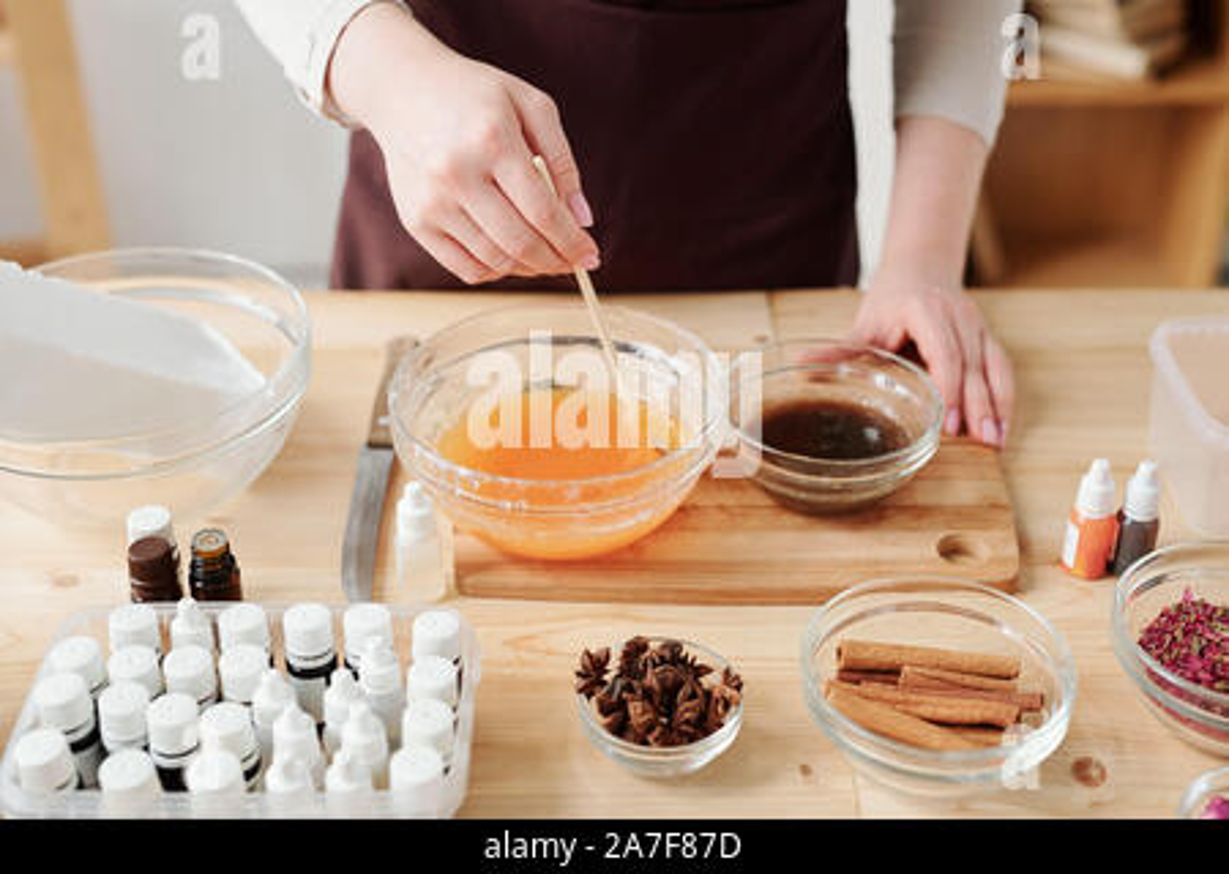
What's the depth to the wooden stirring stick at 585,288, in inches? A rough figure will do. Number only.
39
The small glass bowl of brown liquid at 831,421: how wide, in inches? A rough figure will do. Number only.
4
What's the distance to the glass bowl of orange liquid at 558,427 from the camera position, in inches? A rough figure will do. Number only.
41
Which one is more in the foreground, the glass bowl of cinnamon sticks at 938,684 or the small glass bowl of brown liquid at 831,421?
glass bowl of cinnamon sticks
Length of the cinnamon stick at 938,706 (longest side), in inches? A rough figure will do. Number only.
3
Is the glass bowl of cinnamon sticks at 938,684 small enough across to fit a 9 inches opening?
yes
